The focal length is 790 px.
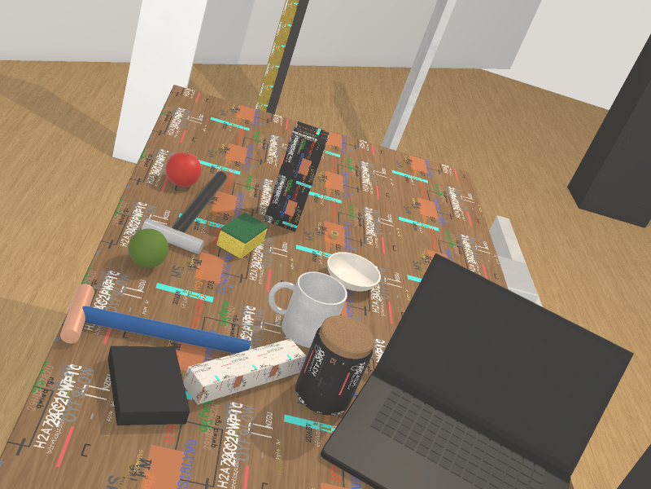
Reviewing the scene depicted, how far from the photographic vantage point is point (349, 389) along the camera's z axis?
3.792 ft

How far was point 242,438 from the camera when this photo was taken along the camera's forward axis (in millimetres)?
1090

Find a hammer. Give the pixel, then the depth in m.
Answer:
(140, 326), 1.184 m

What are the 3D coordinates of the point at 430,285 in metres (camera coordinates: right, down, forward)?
(0.172, 0.068, 1.295)

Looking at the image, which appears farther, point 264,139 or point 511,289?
point 511,289

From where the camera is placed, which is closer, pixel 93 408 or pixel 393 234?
pixel 93 408

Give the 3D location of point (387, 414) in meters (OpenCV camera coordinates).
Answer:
(0.095, 0.260, 1.206)

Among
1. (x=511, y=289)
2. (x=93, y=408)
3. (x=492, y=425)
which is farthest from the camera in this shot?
(x=511, y=289)

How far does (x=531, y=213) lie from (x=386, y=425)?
2922 mm

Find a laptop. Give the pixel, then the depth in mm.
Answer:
(477, 392), 1262 mm

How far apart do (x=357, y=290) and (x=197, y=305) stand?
31.4 centimetres

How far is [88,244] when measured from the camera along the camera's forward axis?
8.506 ft

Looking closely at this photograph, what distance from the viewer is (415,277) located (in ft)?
5.215

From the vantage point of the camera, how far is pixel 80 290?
3.942ft

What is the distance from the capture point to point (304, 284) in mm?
1323

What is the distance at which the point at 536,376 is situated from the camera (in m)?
1.251

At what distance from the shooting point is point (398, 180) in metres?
1.944

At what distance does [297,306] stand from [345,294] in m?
0.082

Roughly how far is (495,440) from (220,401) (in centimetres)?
43.9
